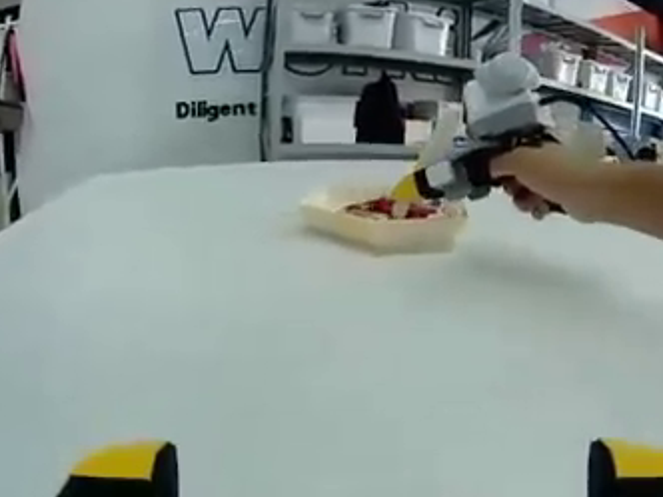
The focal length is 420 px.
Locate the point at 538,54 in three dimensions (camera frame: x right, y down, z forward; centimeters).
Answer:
(144.5, -142.3, 254.7)

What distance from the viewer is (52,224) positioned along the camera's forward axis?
2.033 ft

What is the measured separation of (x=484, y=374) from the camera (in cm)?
24.7

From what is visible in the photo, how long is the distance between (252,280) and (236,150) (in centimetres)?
231.9

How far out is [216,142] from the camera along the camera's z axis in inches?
99.05

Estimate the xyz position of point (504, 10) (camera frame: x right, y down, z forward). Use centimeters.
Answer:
(119.3, -174.5, 251.9)

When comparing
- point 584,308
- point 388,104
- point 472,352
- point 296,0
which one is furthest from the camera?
point 388,104

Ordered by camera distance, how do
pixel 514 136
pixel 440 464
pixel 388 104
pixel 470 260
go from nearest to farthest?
pixel 440 464, pixel 514 136, pixel 470 260, pixel 388 104

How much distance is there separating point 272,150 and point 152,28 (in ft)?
3.689

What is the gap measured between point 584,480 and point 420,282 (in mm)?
254

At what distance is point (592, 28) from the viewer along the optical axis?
7.692 ft

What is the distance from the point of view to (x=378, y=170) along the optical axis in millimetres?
1051

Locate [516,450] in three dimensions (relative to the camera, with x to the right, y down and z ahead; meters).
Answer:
(0.091, 0.102, 0.180)

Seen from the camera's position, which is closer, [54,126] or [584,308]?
[584,308]

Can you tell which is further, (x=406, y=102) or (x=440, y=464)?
(x=406, y=102)

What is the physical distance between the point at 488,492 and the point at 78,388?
9.63 inches

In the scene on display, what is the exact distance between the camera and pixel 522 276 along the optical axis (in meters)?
0.404

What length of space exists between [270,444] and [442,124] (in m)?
0.369

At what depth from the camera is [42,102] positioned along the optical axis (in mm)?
2031

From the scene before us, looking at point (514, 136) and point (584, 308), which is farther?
point (514, 136)

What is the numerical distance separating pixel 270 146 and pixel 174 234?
189.4 centimetres

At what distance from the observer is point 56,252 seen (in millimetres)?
482

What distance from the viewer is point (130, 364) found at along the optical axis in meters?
0.257
